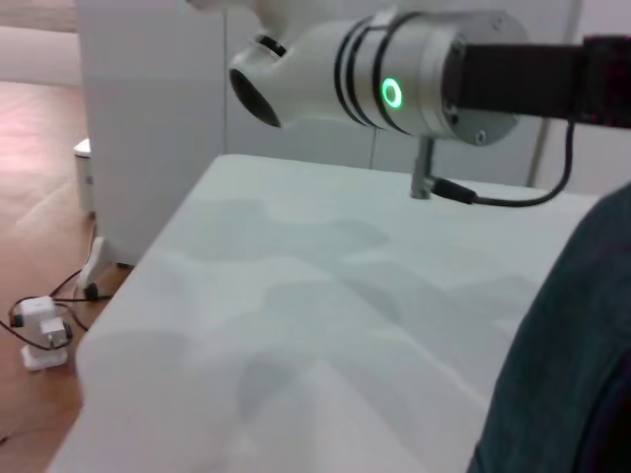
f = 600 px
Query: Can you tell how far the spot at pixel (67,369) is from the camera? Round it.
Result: 148 cm
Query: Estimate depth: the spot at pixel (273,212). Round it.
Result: 58 cm
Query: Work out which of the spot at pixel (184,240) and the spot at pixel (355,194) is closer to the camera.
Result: the spot at pixel (184,240)
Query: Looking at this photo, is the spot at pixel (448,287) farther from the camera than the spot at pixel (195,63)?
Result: nope
